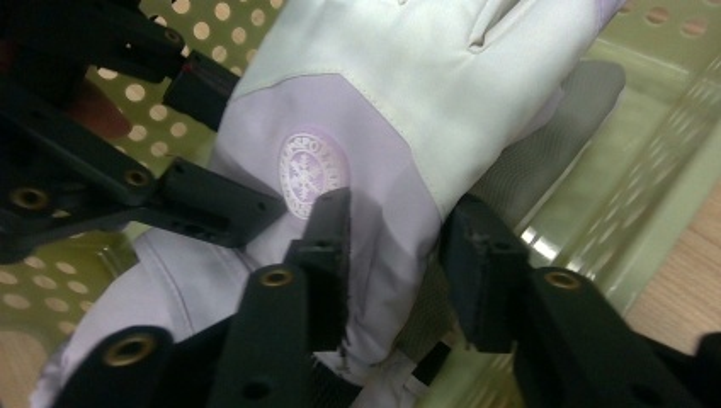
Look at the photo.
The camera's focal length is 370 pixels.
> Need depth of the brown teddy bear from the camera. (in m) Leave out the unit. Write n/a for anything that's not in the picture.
n/a
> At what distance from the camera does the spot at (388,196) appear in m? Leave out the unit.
0.093
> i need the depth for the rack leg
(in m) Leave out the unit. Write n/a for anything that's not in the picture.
n/a
